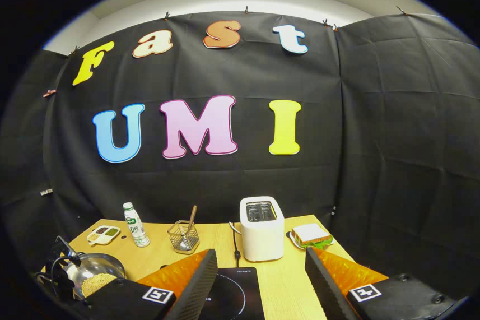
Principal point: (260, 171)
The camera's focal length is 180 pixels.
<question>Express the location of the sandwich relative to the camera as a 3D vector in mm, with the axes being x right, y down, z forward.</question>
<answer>(182, 249, 566)</answer>
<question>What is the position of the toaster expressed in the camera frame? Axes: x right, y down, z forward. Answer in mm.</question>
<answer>(6, 178, 479)</answer>
